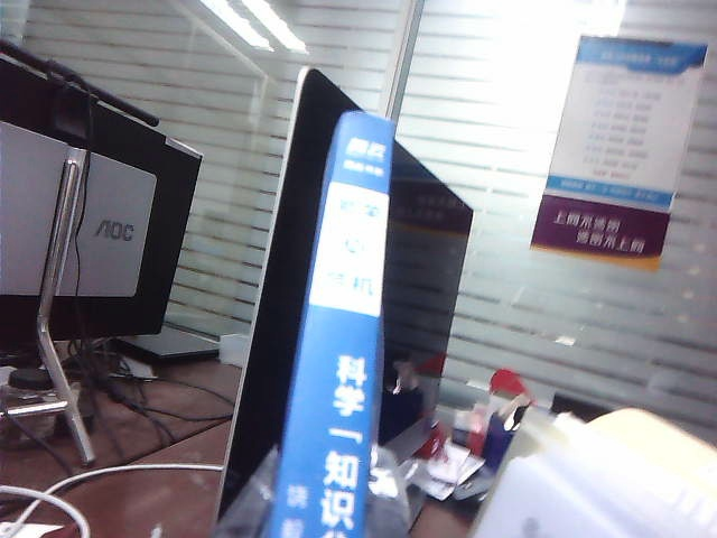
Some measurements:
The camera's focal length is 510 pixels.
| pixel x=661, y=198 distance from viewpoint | 128 cm. |
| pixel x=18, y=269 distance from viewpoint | 76 cm. |
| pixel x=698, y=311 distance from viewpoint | 126 cm. |
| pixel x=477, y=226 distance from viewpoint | 143 cm. |
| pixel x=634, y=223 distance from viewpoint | 130 cm. |
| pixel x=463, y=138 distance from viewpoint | 145 cm. |
